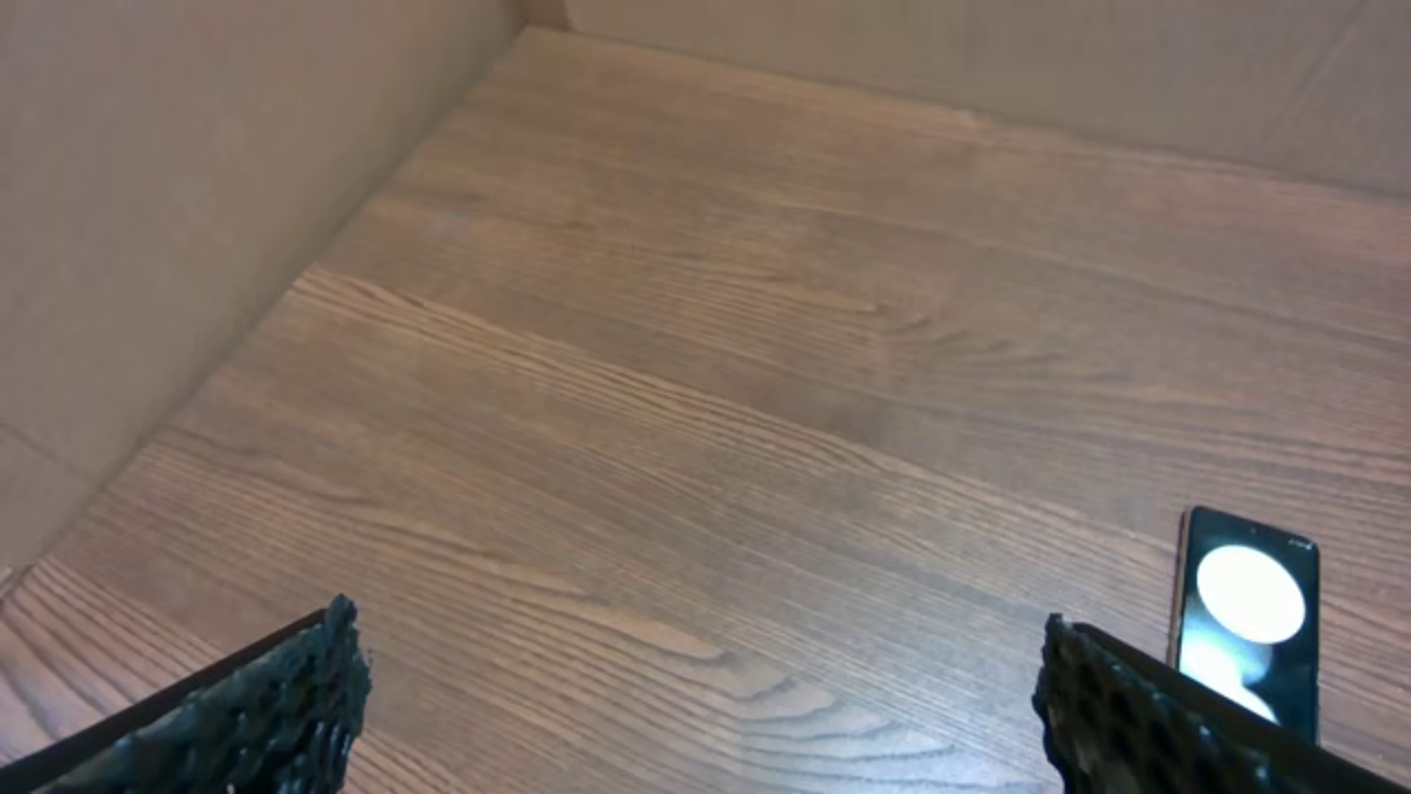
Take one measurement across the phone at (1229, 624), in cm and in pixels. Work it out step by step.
Actual size ≈ 7.8 cm
Edges: (1173, 624), (1317, 624)
Apparent size = 1317 − 1173 = 144 px
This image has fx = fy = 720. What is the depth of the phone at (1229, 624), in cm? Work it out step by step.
Depth = focal length × actual size ÷ apparent size = 720 × 7.8 ÷ 144 = 39.0 cm
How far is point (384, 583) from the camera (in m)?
0.466
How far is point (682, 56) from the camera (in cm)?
74.5
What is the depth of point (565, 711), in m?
0.416
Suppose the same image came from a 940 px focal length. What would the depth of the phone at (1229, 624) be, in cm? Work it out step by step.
Depth = focal length × actual size ÷ apparent size = 940 × 7.8 ÷ 144 = 50.9 cm
